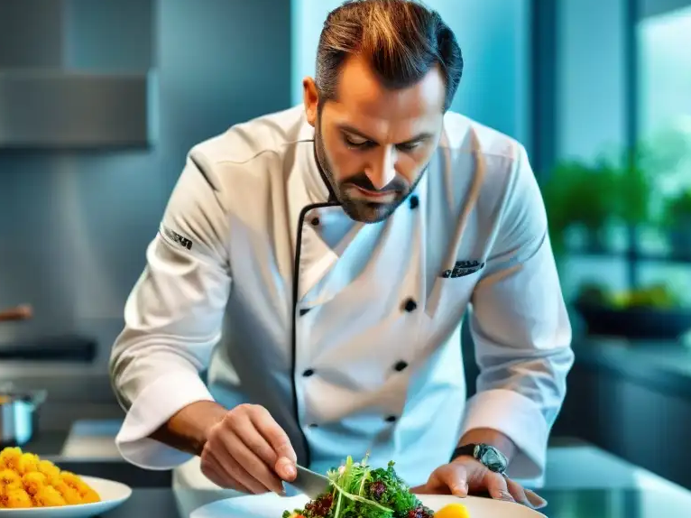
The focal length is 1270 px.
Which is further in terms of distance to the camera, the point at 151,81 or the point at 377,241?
the point at 151,81

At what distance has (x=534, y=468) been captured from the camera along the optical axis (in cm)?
202

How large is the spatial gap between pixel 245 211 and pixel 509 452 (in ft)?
1.93

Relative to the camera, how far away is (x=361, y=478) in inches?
57.8

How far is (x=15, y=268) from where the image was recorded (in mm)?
4205

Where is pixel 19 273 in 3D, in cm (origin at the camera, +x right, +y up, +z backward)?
(-108, -5, -421)

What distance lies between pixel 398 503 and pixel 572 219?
10.8 feet

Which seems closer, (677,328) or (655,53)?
(677,328)

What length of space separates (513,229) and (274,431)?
0.75 metres

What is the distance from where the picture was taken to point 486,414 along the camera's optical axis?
79.6 inches

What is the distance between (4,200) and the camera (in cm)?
421

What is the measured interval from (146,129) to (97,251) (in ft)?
2.29

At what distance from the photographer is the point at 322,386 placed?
7.11 feet

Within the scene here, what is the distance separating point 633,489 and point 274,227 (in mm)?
726

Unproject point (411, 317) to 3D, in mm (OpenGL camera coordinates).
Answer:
(112, -98, -2137)

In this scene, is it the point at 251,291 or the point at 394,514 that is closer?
the point at 394,514

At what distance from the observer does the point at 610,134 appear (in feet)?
19.8

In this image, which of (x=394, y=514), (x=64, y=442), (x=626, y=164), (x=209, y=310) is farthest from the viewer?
(x=626, y=164)

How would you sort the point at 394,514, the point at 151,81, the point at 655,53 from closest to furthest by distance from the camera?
the point at 394,514
the point at 151,81
the point at 655,53

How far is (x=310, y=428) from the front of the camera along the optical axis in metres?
2.19

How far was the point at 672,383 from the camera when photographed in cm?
344

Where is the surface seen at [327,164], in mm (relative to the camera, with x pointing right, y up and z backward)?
(-25, 136, -1829)

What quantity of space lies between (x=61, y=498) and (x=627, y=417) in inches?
99.9
